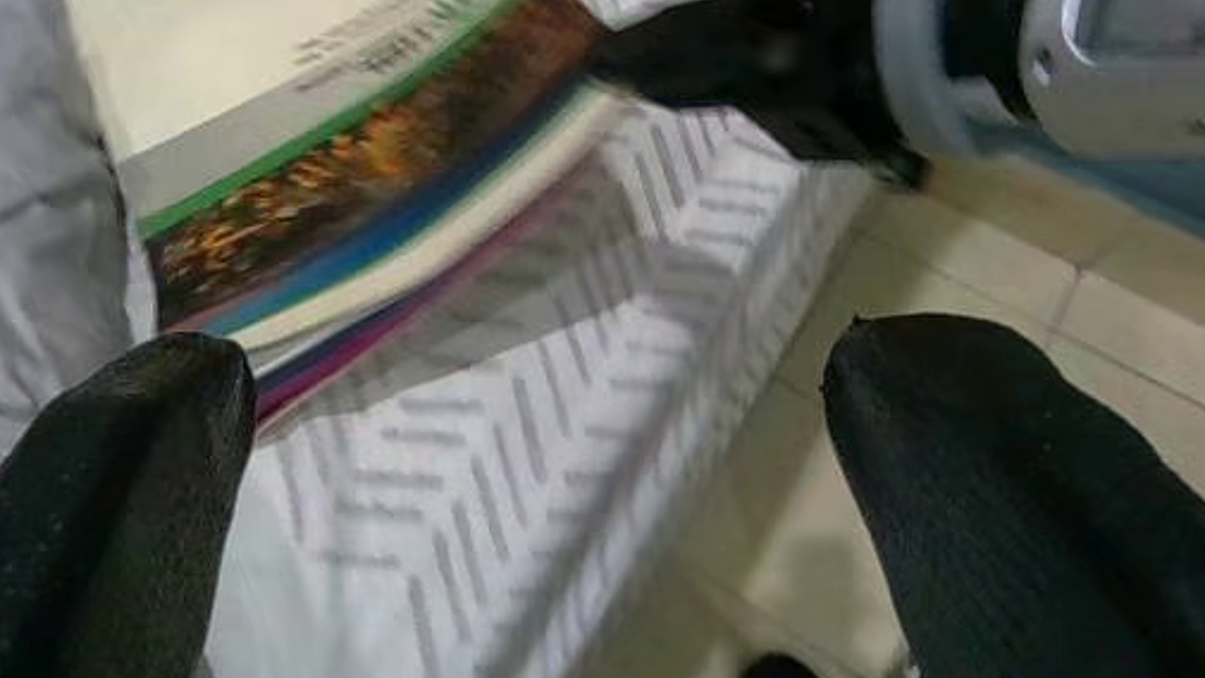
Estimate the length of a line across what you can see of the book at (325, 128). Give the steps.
Physical span ≈ 21.9 cm
Opposite edges: (129, 202), (599, 26)
Span in pixels = √((599 − 129)² + (202 − 26)²) = 502 px
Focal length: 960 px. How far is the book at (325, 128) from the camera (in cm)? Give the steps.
Depth = focal length × physical span / span in pixels = 960 × 21.9 / 502 = 41.9 cm
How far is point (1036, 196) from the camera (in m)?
0.892
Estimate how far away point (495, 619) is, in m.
0.363
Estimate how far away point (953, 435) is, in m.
0.076
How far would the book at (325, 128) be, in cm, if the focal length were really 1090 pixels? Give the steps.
Depth = focal length × physical span / span in pixels = 1090 × 21.9 / 502 = 47.6 cm
